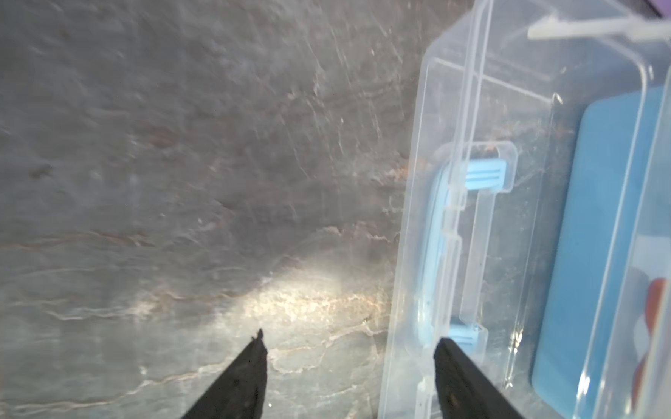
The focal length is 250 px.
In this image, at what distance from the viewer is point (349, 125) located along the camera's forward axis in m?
0.142

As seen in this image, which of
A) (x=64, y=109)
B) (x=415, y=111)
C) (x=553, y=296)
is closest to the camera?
(x=64, y=109)

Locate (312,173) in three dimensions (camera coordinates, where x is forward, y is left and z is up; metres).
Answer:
(0.139, 0.012, 0.018)

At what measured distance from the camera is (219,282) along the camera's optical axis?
0.130 metres

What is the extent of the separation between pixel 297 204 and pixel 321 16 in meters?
0.091

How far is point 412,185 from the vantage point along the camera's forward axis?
0.531 feet

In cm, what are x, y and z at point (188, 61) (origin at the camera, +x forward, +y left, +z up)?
(11.4, 6.4, 6.1)

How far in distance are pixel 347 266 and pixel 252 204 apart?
64 mm

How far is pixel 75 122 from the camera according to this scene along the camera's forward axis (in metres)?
0.104

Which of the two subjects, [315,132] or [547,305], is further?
[547,305]

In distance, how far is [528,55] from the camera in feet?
0.595

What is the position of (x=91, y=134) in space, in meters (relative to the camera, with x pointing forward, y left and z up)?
(0.107, 0.099, 0.029)

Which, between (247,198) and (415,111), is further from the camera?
(415,111)

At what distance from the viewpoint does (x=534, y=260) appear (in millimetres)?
215

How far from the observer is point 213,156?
0.122 metres

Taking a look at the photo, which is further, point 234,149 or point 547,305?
point 547,305

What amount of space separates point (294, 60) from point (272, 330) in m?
0.135

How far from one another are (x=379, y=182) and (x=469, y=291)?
0.373 ft

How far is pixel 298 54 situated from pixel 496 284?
0.693ft

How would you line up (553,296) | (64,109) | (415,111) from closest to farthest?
(64,109)
(415,111)
(553,296)

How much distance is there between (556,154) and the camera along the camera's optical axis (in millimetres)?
207

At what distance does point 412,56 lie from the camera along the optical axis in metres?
0.150

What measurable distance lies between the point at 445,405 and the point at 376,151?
0.380ft
